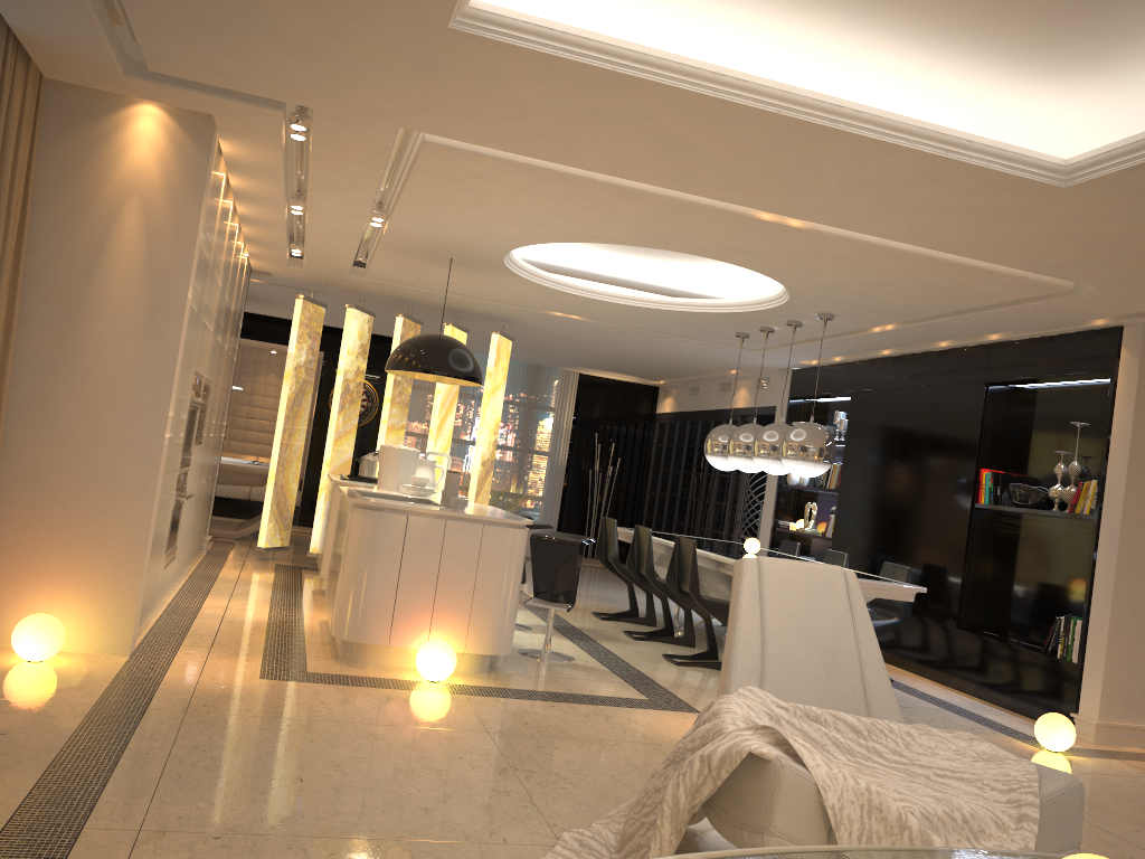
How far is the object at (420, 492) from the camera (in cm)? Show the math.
Opposite edges: (399, 489), (436, 494)
Physical size ≈ 25.8 cm
Size in pixels = √((436 − 399)² + (494 − 489)²) = 37 px
Focal length ≈ 990 px
Distance = focal length × physical size / size in pixels = 990 × 25.8 / 37 = 690.3 cm
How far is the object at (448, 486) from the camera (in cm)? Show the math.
Opposite edges: (455, 471), (446, 507)
Physical size ≈ 22.2 cm
Size in pixels = √((455 − 446)² + (507 − 471)²) = 37 px
Distance = focal length × physical size / size in pixels = 990 × 22.2 / 37 = 594.0 cm
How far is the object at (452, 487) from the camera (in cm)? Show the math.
Opposite edges: (453, 470), (449, 507)
Physical size ≈ 22.0 cm
Size in pixels = √((453 − 449)² + (507 − 470)²) = 37 px
Distance = focal length × physical size / size in pixels = 990 × 22.0 / 37 = 588.6 cm
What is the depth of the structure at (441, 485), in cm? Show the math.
Opposite edges: (428, 450), (443, 504)
Physical size ≈ 34.1 cm
Size in pixels = √((443 − 428)² + (504 − 450)²) = 56 px
Distance = focal length × physical size / size in pixels = 990 × 34.1 / 56 = 602.8 cm
